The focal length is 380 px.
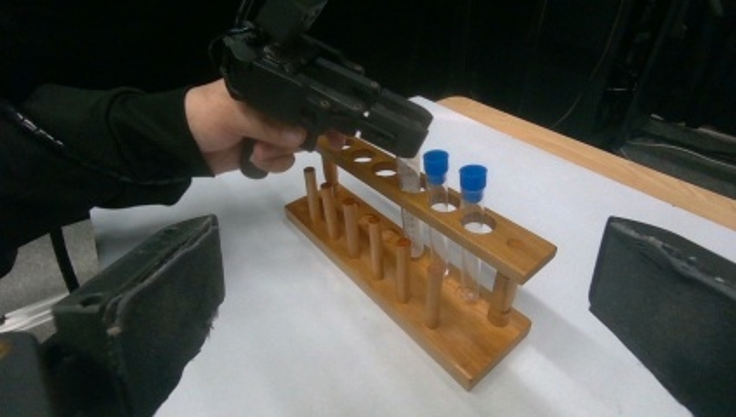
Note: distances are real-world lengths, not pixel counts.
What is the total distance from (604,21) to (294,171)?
129.8cm

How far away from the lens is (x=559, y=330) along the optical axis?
274 millimetres

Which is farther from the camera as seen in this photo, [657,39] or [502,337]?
[657,39]

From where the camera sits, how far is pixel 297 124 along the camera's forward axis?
0.235m

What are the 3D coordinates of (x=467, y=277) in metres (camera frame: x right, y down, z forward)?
(0.072, 0.049, 0.270)

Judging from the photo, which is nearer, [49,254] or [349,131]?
[349,131]

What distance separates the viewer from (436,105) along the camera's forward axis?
0.617 metres

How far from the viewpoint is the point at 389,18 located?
1.401 m

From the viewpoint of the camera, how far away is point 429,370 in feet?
0.833

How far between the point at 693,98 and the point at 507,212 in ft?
6.530

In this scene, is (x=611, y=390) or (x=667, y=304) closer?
(x=667, y=304)

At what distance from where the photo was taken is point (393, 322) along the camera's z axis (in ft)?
0.939

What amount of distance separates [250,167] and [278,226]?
0.092 m

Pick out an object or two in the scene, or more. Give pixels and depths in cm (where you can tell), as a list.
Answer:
- tube (415, 237)
- wooden rack (473, 334): 25.7 cm

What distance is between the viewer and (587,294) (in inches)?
11.80

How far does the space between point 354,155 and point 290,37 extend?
0.370 feet

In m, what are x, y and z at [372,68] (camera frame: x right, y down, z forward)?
(0.021, -0.543, 1.472)

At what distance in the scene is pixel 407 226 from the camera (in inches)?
11.79
